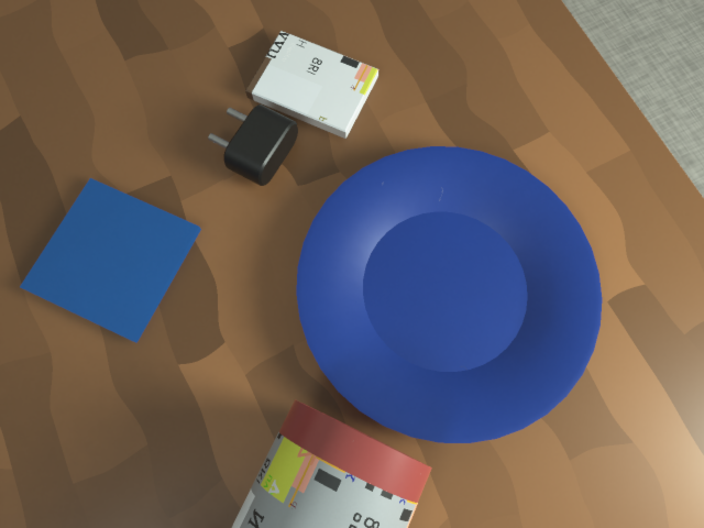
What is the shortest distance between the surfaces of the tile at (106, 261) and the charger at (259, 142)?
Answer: Around 3.6 centimeters.
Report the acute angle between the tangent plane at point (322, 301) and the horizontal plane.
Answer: Around 16 deg.
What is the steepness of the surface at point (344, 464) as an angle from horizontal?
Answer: Around 4 deg.
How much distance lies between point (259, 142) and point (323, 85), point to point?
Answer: Around 5.8 centimeters.
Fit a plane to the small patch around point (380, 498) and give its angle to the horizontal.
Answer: Around 27 deg.
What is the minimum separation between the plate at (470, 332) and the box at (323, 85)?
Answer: Around 2.8 centimeters.
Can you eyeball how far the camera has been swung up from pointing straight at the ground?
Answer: Around 16 deg.
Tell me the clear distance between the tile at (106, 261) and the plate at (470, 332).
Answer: Around 6.0 centimeters.
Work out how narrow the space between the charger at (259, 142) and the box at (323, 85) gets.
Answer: Around 0.8 centimeters.
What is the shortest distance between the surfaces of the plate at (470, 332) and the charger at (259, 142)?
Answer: Around 3.7 centimeters.
